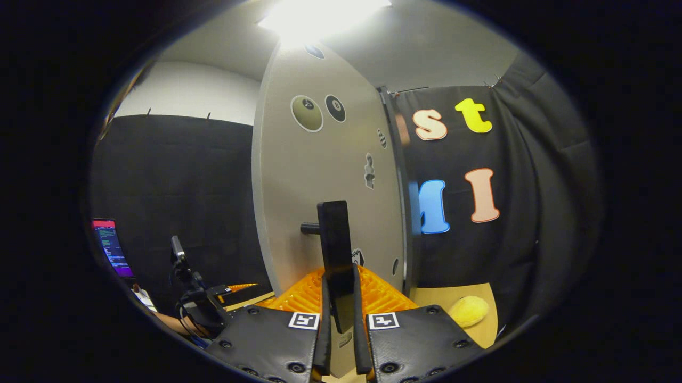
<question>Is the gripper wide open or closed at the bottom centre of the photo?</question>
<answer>closed</answer>
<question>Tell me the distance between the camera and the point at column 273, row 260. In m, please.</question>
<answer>about 0.107 m</answer>
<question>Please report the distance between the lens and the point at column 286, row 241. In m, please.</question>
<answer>about 0.120 m</answer>
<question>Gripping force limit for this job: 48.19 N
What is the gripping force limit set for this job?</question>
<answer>48.19 N</answer>
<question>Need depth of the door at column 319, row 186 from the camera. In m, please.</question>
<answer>about 0.158 m</answer>
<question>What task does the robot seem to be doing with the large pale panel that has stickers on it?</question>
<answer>working its handle, as with a door</answer>
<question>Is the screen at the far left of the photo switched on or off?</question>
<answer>on</answer>
